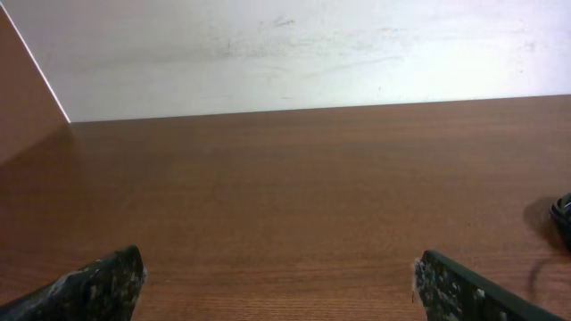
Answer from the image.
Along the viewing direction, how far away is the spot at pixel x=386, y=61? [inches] 22.0 inches.
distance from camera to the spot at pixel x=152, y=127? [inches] 23.6 inches.
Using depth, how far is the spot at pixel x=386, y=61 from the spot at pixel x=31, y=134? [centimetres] 72.0 centimetres.
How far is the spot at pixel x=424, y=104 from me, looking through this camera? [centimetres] 58.5 centimetres.
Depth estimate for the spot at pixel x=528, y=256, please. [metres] 0.272 metres.
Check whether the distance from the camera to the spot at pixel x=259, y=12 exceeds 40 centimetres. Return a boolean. True
